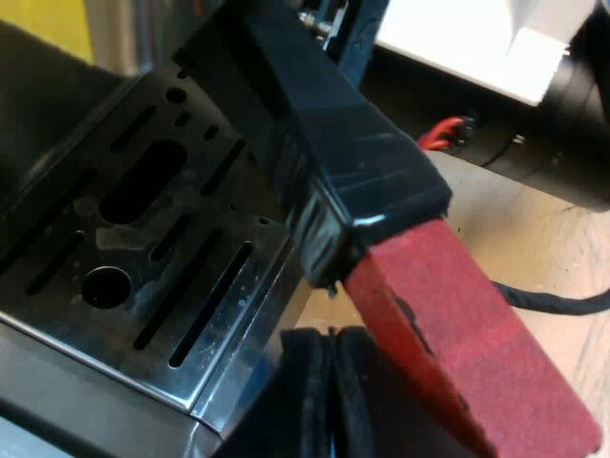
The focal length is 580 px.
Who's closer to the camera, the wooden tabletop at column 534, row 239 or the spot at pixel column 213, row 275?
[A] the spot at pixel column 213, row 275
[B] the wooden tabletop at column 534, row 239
A

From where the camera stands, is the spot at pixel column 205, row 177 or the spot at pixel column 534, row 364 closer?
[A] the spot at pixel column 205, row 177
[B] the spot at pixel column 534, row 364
B

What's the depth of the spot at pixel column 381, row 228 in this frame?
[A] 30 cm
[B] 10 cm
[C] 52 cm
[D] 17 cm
B

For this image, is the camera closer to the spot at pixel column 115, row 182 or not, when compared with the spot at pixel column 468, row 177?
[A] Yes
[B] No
A

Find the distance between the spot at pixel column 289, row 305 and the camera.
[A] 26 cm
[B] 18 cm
A

